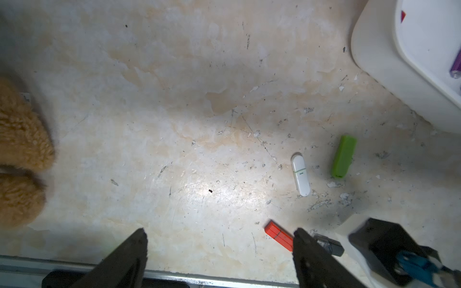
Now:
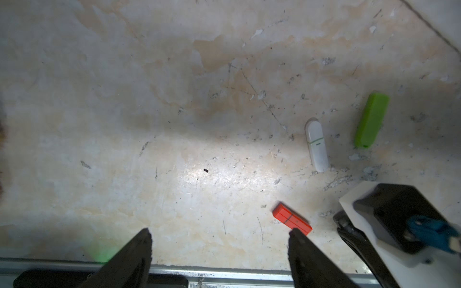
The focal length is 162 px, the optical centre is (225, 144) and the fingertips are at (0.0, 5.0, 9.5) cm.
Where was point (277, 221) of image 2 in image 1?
[268, 237]
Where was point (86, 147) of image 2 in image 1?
[116, 169]
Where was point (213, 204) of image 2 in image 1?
[214, 219]
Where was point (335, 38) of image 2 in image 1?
[313, 93]
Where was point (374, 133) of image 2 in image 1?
[346, 166]
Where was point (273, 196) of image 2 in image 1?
[265, 214]
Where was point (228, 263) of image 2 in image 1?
[226, 272]
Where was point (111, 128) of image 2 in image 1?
[138, 154]
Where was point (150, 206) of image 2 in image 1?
[163, 219]
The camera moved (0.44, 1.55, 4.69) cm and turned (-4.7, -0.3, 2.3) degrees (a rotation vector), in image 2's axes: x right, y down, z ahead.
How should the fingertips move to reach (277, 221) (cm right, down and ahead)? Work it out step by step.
Same point in image 1: (268, 237)
Lens distortion: small
With the camera's turn undone = (268, 237) rotated by (4.7, 0.3, -2.3) degrees = (270, 218)
Parallax in x = 270 − 277 = -7 px, too small to triangulate
Depth ≈ 20.8 cm
Right of the camera ≈ 6.8 cm
Down from the camera ≈ 9.4 cm
From the fingertips = (right, down, depth) − fingertips = (6.8, 9.4, 20.8) − (0.0, 5.0, 9.5) = (6.8, 4.4, 11.3) cm
If I closed now, would that point be between the fingertips? no
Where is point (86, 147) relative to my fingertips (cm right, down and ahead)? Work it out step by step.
Same point in image 1: (116, 169)
Lens distortion: small
With the camera's turn undone = (116, 169) rotated by (4.7, 0.3, -2.3) degrees = (119, 160)
Parallax in x = 119 − 86 = 33 px
Pixels from centre = 119 − 225 = -106 px
Depth = (focal length × move right − pixels from centre × move ahead) / parallax = (162 × 0.44 − (-106) × 4.69) / 33 = (71.28 − (-497.14)) / 33 = 568.42 / 33 = 17.2 cm
Right of the camera = (x − centre x) × depth / focal length = (86 − 225) × 17.2 / 162 = -14.8 cm
Down from the camera = (y − centre y) × depth / focal length = (147 − 144) × 17.2 / 162 = 0.3 cm
From the fingertips = (right, down, depth) − fingertips = (-14.8, 0.3, 17.2) − (0.0, 5.0, 9.5) = (-14.8, -4.7, 7.7) cm
If I closed now, would that point be between the fingertips? no
